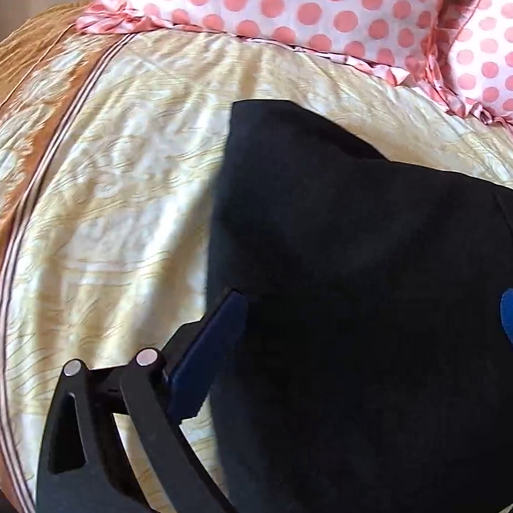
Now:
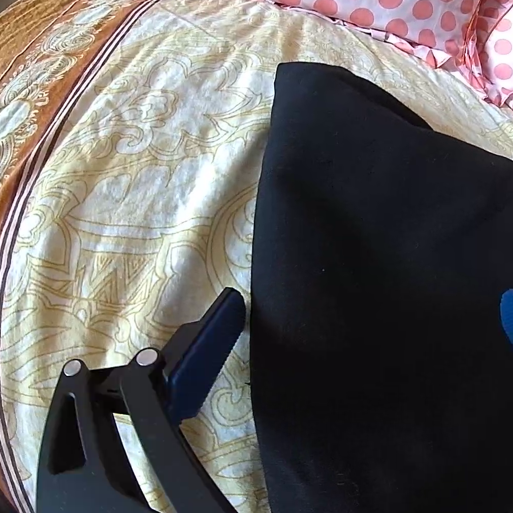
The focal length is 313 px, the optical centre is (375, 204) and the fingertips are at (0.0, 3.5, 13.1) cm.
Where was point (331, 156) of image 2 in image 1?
[274, 191]
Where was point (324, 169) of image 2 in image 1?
[270, 203]
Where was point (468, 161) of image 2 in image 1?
[411, 182]
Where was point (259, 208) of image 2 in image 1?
[211, 243]
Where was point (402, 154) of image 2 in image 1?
[343, 182]
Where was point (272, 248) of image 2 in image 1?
[223, 279]
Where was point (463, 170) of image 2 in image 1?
[403, 191]
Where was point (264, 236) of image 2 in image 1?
[216, 269]
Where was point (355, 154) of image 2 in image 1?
[293, 186]
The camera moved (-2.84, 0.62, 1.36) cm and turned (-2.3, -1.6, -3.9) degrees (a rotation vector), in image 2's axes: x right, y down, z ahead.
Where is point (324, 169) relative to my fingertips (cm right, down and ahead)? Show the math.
In image 1: (270, 203)
Lens distortion: too large to triangulate
Depth by eye ≈ 14.4 cm
Right of the camera = (x − centre x) × depth / focal length = (324 − 375) × 14.4 / 313 = -2.3 cm
Down from the camera = (y − centre y) × depth / focal length = (169 − 204) × 14.4 / 313 = -1.6 cm
Offset = (right, down, depth) − fingertips = (-2.3, -1.6, 14.4) − (0.0, 3.5, 13.1) = (-2.3, -5.1, 1.3) cm
Between the fingers? no
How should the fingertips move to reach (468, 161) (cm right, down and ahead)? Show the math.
In image 1: (411, 182)
Lens distortion: too large to triangulate
Depth by eye ≈ 18.8 cm
Right of the camera ≈ 5.8 cm
Down from the camera ≈ -2.7 cm
Offset = (right, down, depth) − fingertips = (5.8, -2.7, 18.8) − (0.0, 3.5, 13.1) = (5.8, -6.2, 5.7) cm
Between the fingers? no
